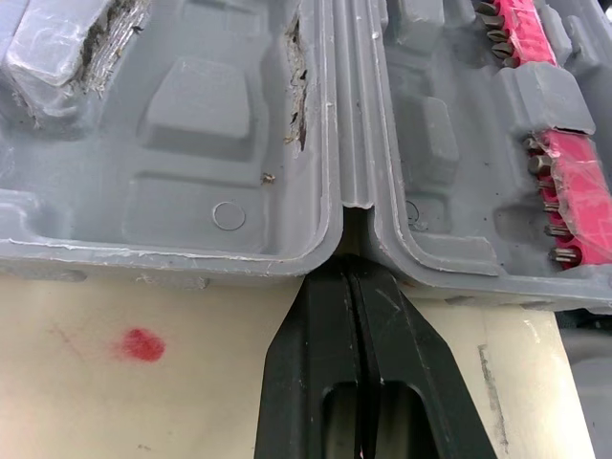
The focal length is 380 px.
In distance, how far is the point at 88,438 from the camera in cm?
8.2

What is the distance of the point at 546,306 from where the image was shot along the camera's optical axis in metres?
0.109

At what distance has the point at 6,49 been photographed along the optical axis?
8.3cm

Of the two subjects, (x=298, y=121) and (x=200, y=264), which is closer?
(x=200, y=264)

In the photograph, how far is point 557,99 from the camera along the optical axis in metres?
0.123

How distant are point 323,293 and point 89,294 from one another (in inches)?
2.27

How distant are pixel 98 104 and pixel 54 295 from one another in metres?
0.049

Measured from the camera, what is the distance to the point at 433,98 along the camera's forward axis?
12.9 centimetres

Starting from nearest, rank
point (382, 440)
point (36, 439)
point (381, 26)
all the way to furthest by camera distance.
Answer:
point (382, 440), point (36, 439), point (381, 26)

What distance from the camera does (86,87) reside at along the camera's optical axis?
0.309 ft

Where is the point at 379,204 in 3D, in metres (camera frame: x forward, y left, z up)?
(0.083, -0.014, 0.006)

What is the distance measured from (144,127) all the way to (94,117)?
0.013 m

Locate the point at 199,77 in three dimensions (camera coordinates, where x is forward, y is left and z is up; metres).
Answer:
(0.110, 0.033, 0.044)

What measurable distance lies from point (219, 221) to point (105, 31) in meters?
0.059

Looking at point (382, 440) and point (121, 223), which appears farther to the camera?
point (121, 223)

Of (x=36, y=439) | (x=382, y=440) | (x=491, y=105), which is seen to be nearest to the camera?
(x=382, y=440)

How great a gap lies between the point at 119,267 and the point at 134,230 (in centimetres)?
2.4

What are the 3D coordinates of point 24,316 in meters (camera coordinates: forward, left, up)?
(0.086, 0.066, -0.019)

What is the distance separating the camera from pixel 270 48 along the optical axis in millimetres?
124

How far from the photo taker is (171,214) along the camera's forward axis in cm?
9.4

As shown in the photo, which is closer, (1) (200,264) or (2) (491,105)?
(1) (200,264)

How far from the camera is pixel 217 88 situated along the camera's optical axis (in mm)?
109

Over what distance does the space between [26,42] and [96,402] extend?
82 mm
